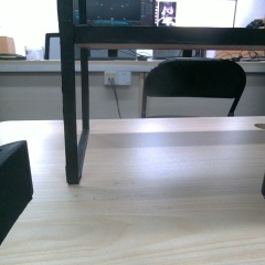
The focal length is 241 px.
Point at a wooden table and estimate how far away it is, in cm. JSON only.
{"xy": [154, 210], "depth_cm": 20.0}
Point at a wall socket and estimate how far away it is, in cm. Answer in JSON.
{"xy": [118, 77], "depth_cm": 150.5}
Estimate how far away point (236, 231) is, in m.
0.175
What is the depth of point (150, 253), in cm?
15.3
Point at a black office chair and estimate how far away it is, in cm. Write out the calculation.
Pixel: (193, 83)
Edges: (144, 88), (244, 85)
Size in the image = sqrt((244 - 144)^2 + (88 - 85)^2) = 100 px
Real size: about 43.3 cm
Depth = focal length * real size / size in the image = 241 * 43.3 / 100 = 104.4 cm
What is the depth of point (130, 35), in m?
0.207
